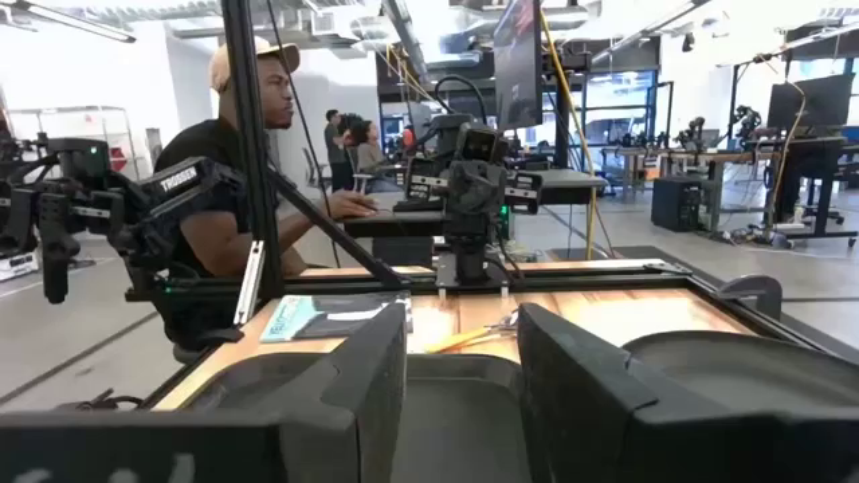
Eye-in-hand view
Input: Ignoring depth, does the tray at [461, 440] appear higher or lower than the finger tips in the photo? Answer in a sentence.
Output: In the photo, the tray at [461, 440] appears lower than the finger tips.
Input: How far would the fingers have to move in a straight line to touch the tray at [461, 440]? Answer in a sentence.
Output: The Euclidean distance from the gripper fingertips to the tray at [461, 440] is 32.0 centimeters.
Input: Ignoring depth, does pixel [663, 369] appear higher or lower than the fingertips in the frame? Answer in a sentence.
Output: In the frame, pixel [663, 369] appears lower than the fingertips.
